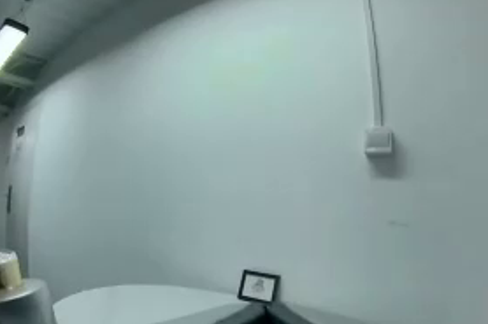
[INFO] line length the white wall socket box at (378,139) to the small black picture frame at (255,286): 26.6 inches
